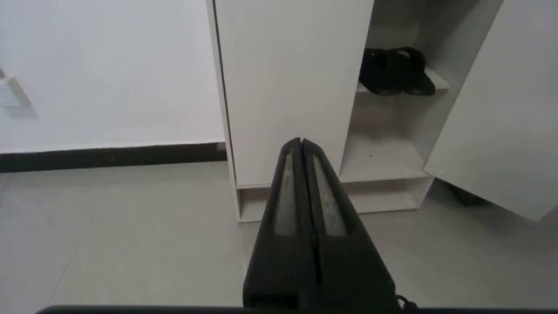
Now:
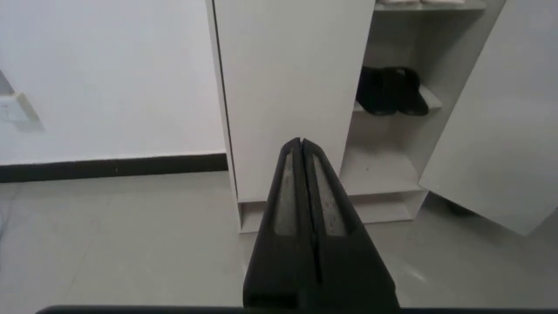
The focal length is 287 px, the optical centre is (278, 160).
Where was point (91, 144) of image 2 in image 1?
[86, 132]
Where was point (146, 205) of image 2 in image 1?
[143, 195]
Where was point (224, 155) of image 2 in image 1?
[223, 145]
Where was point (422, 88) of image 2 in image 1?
[427, 69]
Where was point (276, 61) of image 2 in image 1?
[277, 32]
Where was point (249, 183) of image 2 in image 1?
[249, 168]
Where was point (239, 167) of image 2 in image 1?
[238, 150]
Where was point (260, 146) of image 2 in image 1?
[259, 126]
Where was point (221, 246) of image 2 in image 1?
[220, 236]
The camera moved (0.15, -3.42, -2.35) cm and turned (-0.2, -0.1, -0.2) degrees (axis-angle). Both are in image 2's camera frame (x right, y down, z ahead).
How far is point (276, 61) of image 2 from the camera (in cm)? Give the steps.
In image 1: (277, 32)
Lens distortion: small
With the camera's turn undone = (277, 32) rotated by (0.2, 0.1, 0.2) degrees = (278, 31)
Parallax in y = 31 - 61 = -30 px
Pixels from centre = 31 - 160 = -129 px
Depth = (focal length * move down - pixels from centre * move ahead) / parallax = (287 * (-3.42) - (-129) * (-2.35)) / (-30) = (-981.54 - 303.15) / (-30) = -1284.69 / (-30) = 42.8 cm
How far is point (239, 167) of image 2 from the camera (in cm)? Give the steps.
In image 1: (238, 150)
Lens distortion: small
With the camera's turn undone = (238, 150) rotated by (0.2, 0.1, 0.2) degrees = (239, 149)
Parallax in y = 149 - 167 = -18 px
Pixels from centre = 149 - 160 = -11 px
Depth = (focal length * move down - pixels from centre * move ahead) / parallax = (287 * (-3.42) - (-11) * (-2.35)) / (-18) = (-981.54 - 25.85) / (-18) = -1007.39 / (-18) = 56.0 cm
